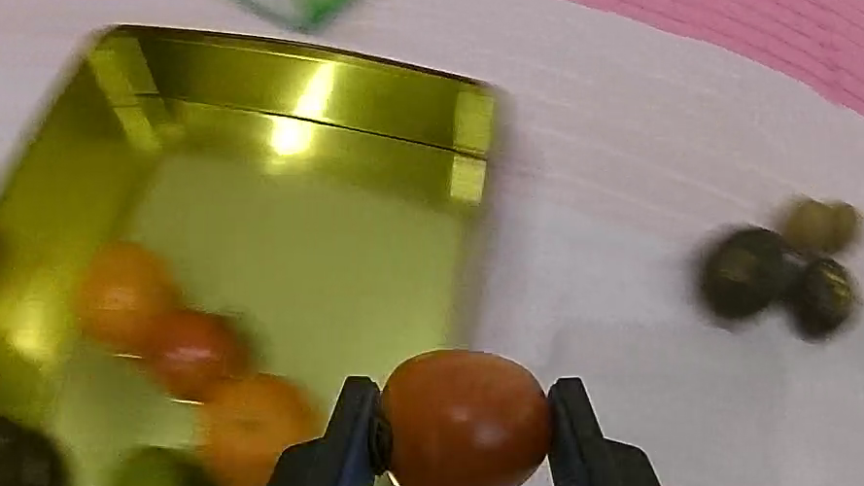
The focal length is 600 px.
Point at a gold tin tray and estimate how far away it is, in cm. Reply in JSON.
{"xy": [309, 189], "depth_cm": 24.0}
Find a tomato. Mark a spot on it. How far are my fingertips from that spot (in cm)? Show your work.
Where the fingertips would meet: at (464, 398), depth: about 13.1 cm
Tomato: at (470, 416), depth: about 10.5 cm
Forward = object depth - fingertip depth = 10.5 - 13.1 = -2.6 cm
Right of the fingertips: about 0.1 cm
Down from the fingertips: about -0.3 cm
Total distance = sqrt(forward^2 + right^2 + down^2) = sqrt((-2.6)^2 + 0.1^2 + (-0.3)^2) = 2.6 cm
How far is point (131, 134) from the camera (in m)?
0.24
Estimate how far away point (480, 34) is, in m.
0.29
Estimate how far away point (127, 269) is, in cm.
18.5
